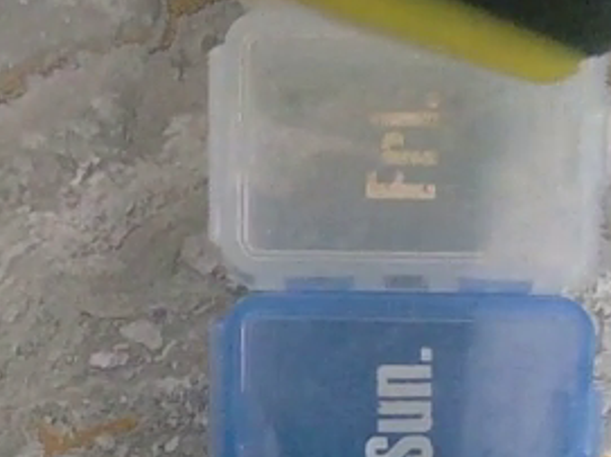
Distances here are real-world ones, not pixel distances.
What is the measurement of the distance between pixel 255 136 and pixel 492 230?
1.12 inches

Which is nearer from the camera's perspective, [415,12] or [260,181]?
[415,12]

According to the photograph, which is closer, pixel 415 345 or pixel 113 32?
pixel 415 345

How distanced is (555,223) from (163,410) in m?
0.055

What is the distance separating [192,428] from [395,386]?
1.38 inches

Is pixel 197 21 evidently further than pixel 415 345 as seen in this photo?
Yes

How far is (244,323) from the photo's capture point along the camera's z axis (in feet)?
0.306

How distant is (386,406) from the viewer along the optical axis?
3.63 inches

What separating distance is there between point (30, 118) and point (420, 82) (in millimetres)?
52

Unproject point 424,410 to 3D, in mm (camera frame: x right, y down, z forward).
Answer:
(13, 19, 92)

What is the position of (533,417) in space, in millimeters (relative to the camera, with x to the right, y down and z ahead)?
(24, 20, 92)

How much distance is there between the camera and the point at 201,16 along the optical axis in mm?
117

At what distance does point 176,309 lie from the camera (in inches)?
4.56

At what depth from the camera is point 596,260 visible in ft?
0.371

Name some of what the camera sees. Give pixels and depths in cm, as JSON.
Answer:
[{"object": "pill organizer", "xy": [409, 408], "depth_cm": 9.2}]

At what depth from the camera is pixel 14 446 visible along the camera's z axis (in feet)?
0.382

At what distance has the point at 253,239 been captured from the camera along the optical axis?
0.102 m

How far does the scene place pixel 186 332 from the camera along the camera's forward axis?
0.116 metres
